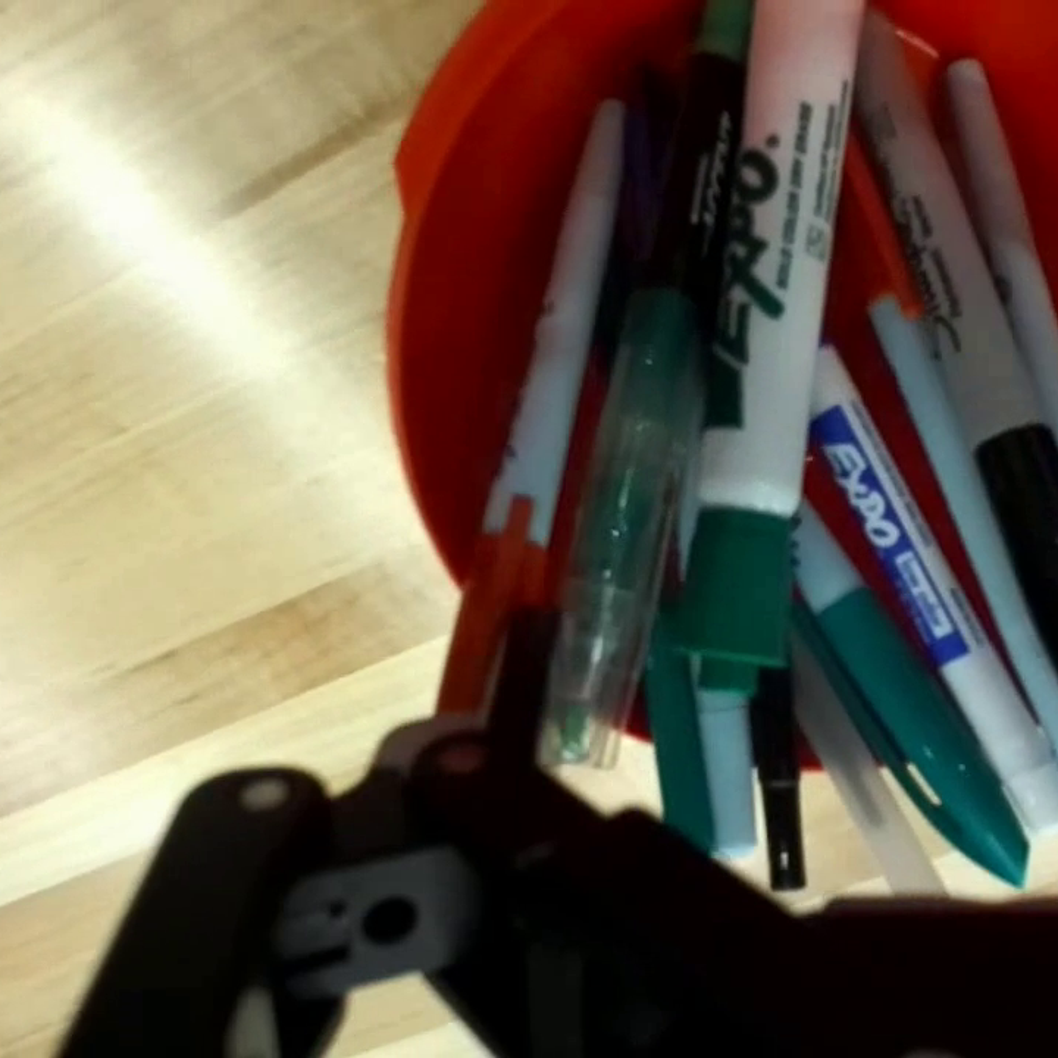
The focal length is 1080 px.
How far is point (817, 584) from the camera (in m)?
0.174
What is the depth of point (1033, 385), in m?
0.173
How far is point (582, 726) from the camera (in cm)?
14.9
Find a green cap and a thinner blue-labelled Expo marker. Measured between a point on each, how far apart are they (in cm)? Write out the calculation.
Green cap: at (735, 597), depth ≈ 15.1 cm
Thinner blue-labelled Expo marker: at (970, 666), depth ≈ 17.1 cm
Gap in the image plane ≈ 4.1 cm
Depth gap = 17.1 - 15.1 = 2.0 cm
Straight-line distance = sqrt(gap in the image plane^2 + depth gap^2) = sqrt(4.1^2 + 2.0^2) = 4.6 cm
